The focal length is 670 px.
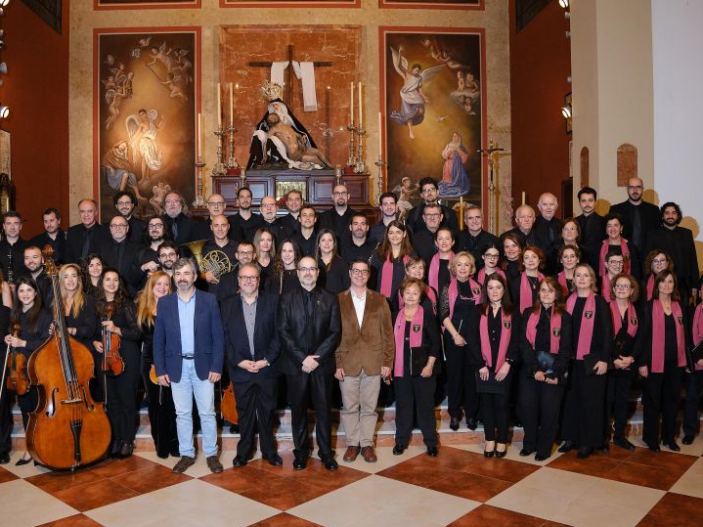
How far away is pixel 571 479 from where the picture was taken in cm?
456

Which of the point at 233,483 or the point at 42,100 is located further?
the point at 42,100

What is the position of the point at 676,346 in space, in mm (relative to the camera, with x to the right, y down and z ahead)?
(2501, 641, 5259)

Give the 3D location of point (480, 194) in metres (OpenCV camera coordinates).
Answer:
(2.47, -1.33, 12.98)

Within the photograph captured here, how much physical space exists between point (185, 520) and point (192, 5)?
11.3 meters

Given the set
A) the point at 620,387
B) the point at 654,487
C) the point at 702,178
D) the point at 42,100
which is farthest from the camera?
the point at 42,100

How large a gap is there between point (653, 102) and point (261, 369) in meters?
6.08

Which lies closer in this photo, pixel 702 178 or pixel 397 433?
pixel 397 433

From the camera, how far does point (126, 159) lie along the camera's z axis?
12659 millimetres

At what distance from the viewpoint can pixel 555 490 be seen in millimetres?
4367

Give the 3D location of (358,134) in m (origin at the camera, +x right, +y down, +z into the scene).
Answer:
(0.12, -2.30, 12.05)

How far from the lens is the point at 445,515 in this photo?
395 centimetres

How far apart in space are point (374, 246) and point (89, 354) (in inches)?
100

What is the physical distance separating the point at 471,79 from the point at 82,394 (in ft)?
34.4

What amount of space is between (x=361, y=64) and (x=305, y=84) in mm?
1150

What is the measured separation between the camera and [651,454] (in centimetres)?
513

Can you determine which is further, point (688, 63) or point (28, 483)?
point (688, 63)

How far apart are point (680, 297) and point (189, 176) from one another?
935 centimetres

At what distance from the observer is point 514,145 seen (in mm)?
12797

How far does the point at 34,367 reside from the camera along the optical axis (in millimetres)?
4280

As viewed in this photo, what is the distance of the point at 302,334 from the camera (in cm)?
481

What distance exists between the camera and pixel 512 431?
556 cm

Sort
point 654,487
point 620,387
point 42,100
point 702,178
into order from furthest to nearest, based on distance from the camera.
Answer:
point 42,100
point 702,178
point 620,387
point 654,487
